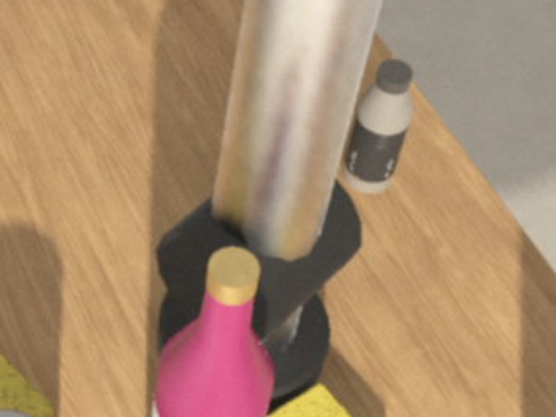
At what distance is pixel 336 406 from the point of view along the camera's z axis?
1.055m

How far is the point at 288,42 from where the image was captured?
79.6 centimetres

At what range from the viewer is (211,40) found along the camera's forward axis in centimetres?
133.9

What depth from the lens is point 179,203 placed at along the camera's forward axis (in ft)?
3.953

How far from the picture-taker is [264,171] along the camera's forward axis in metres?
0.889

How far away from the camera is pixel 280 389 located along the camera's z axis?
41.72 inches

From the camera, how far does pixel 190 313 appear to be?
102.3 centimetres

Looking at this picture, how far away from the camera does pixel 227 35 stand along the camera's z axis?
134.6 cm
